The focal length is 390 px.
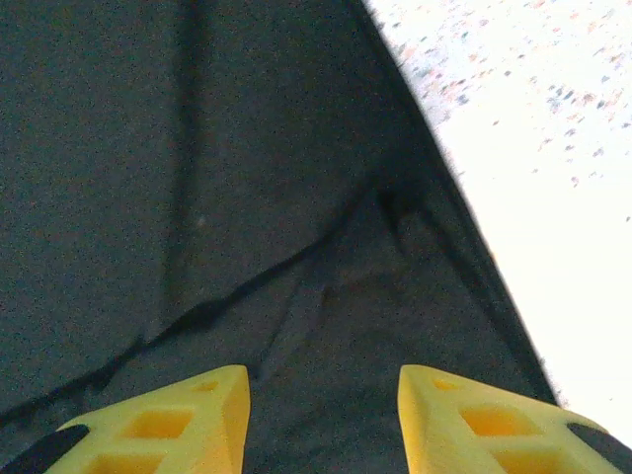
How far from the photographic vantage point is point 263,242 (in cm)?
17.7

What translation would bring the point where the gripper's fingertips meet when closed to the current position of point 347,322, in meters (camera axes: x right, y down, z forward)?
(0.011, 0.000, 0.073)

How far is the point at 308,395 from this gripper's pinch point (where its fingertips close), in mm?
88

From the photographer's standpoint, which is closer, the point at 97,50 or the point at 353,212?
the point at 353,212

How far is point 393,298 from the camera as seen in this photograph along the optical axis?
0.518 feet

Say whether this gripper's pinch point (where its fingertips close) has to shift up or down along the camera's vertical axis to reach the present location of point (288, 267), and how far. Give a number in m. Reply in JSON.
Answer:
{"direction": "up", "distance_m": 0.023}

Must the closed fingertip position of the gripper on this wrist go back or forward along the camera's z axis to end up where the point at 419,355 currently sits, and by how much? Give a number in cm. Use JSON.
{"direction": "forward", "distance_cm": 6.2}

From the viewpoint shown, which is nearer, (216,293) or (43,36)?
(216,293)

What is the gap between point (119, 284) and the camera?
209 millimetres

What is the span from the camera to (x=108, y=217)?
21.0 cm

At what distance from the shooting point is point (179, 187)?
19.2 cm

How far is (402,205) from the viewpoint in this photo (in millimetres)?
155

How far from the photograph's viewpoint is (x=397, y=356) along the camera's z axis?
0.159m

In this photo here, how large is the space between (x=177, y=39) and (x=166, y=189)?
0.240ft

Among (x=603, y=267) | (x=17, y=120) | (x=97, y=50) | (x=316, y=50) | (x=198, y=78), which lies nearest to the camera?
(x=603, y=267)

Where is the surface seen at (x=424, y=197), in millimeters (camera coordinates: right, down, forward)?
(42, -17, 152)

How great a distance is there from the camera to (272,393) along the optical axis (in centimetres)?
18.0

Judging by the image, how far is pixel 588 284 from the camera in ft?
0.440

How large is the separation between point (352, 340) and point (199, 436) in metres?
0.109

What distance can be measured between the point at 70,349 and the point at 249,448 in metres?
0.124

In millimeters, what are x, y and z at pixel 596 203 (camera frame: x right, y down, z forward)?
(96, -13, 132)

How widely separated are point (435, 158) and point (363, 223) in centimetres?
3.8

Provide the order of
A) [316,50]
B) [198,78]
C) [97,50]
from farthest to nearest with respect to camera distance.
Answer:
[97,50], [198,78], [316,50]

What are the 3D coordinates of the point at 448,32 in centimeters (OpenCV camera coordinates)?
(5.0, -7.9, 14.5)

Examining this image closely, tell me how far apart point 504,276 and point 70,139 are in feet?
0.762

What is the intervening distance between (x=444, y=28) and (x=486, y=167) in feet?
0.182
